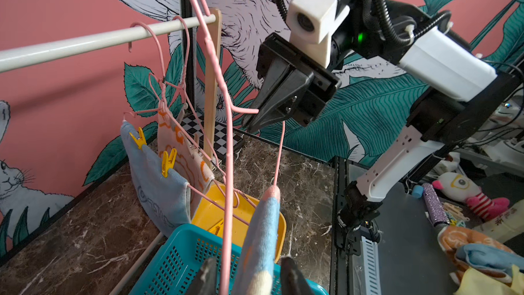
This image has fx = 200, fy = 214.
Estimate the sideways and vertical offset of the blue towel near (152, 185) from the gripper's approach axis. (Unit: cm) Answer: left 20.7 cm and down 16.5 cm
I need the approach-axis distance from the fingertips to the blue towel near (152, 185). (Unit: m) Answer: 0.299 m
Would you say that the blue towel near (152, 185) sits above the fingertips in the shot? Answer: yes
